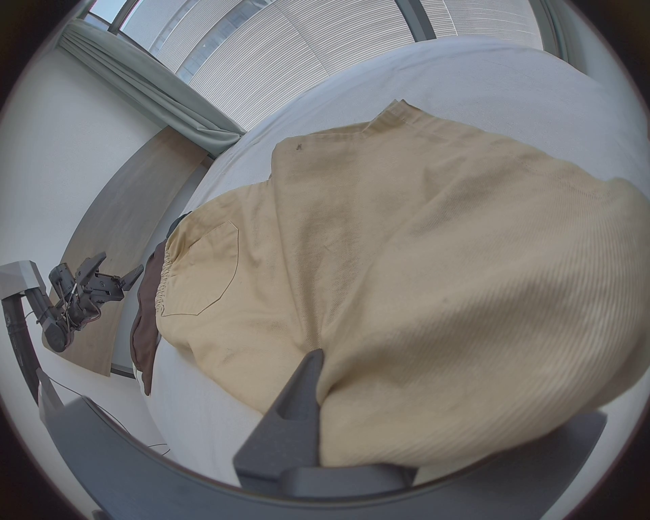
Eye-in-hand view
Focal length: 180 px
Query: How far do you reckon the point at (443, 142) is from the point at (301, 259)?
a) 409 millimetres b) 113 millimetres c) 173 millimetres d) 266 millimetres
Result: c)
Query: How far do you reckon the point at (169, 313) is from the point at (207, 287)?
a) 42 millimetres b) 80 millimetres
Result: b)
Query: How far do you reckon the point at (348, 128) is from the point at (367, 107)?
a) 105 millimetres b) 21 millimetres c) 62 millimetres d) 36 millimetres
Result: a)
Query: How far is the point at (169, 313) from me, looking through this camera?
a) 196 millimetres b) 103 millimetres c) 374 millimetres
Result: a)
